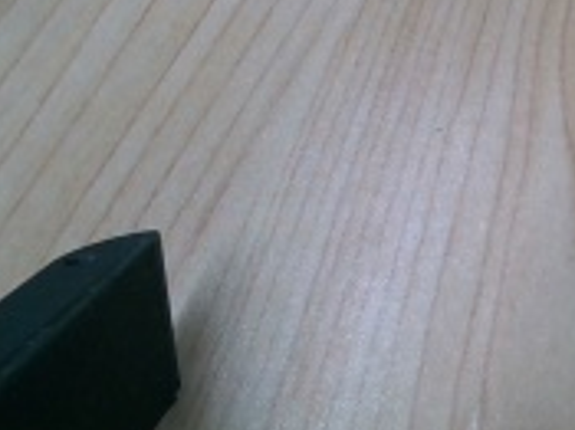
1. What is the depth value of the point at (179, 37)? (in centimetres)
11.9
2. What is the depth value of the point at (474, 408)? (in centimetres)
8.3
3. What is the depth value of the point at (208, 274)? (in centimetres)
9.6
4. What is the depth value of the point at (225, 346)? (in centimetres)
9.0
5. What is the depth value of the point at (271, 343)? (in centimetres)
9.2
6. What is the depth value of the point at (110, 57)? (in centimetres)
11.9
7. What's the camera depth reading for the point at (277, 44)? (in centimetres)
11.5
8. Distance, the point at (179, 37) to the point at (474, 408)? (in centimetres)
7.4
